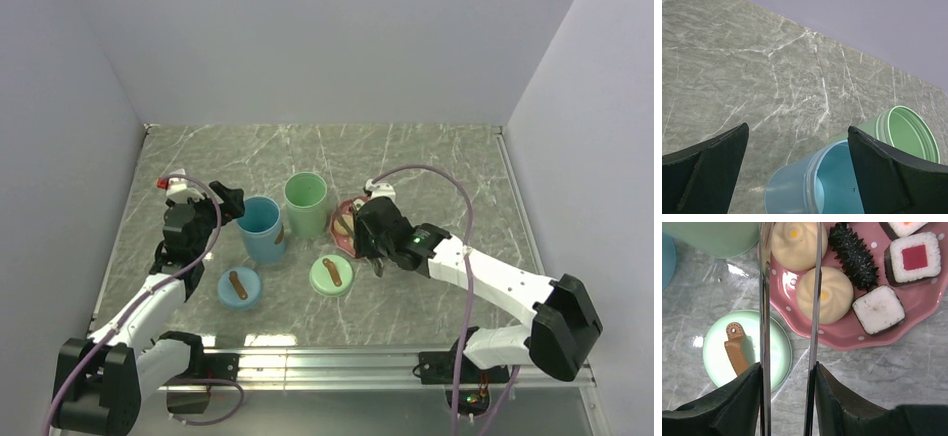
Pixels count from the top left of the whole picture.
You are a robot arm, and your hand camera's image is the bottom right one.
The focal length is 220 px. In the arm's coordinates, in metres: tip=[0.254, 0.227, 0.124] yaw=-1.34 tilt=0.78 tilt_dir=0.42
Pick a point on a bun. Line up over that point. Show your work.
Bun: pixel (792, 239)
Where the gripper would land: (810, 345)
Offset right in the picture ≈ -0.011 m
Offset up in the picture ≈ 0.108 m
Picture right, in the arm's axes = (cos(yaw), sin(yaw)) = (cos(-1.34), sin(-1.34)) = (0.229, -0.973)
Picture up, in the arm's axes = (-sin(yaw), cos(yaw)) = (0.973, 0.229)
Move = offset right × picture right + offset up × picture up = -0.011 × (0.229, -0.973) + 0.108 × (0.973, 0.229) = (0.103, 0.035) m
Target = tip + move = (0.254, 0.227) + (0.103, 0.035) = (0.357, 0.262) m
Length of the move = √(0.103² + 0.035²) = 0.109 m
Lined up before the move (within 0.02 m)? 0.109 ≥ 0.02, so no
